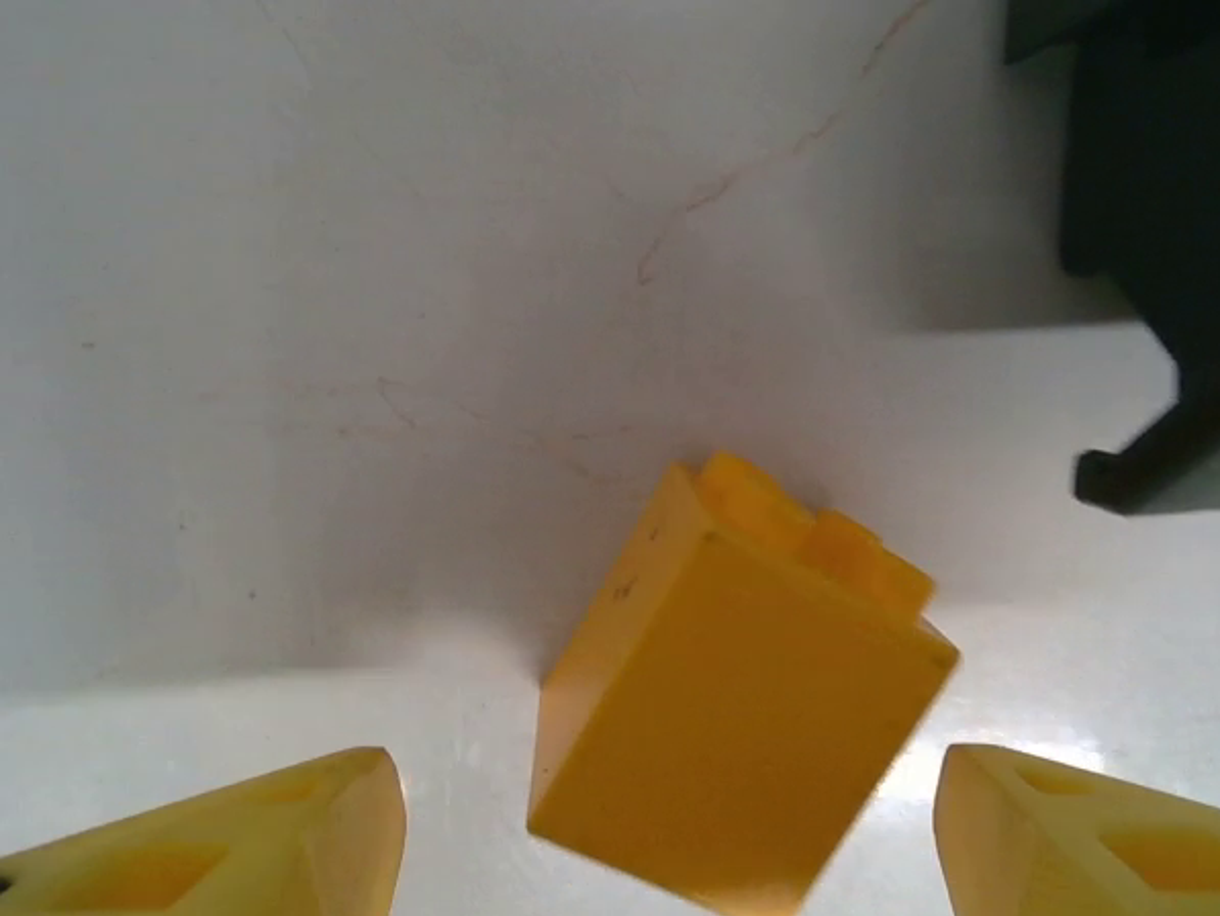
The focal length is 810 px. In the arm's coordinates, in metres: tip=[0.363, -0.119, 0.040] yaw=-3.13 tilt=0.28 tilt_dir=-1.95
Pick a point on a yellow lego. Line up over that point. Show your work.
Yellow lego: pixel (736, 706)
Spot straight below the gripper: (668, 788)
Gap right in the image: about 0.006 m
Gap up in the image: about 0.015 m
Image right, in the arm's axes = (cos(yaw), sin(yaw)) = (cos(-3.13), sin(-3.13)) = (-1.000, -0.012)
Image up, in the arm's axes = (-sin(yaw), cos(yaw)) = (0.012, -1.000)
Move = gap right * image right + gap up * image up = 0.006 * (-1.000, -0.012) + 0.015 * (0.012, -1.000) = (-0.006, -0.015) m
New position = tip + move = (0.363, -0.119) + (-0.006, -0.015) = (0.357, -0.134) m
Length of the move = sqrt((-0.006)^2 + (-0.015)^2) = 0.016 m
Lined up to begin with (within 0.02 m)? 0.016 < 0.02, so yes
